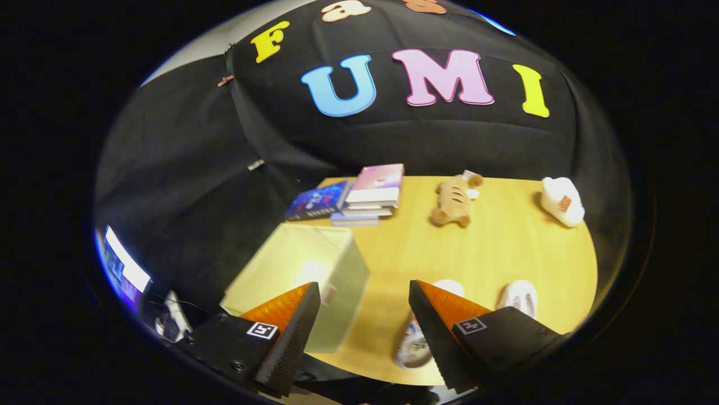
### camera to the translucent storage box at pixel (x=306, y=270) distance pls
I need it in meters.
approximately 0.475 m

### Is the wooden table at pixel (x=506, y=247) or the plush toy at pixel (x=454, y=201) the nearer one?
the wooden table

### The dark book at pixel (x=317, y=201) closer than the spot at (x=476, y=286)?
no

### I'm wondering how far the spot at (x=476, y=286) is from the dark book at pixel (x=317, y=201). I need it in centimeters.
approximately 60.0 cm

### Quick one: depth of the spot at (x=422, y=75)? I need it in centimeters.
approximately 47.9 cm

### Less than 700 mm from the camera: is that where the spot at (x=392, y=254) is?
yes

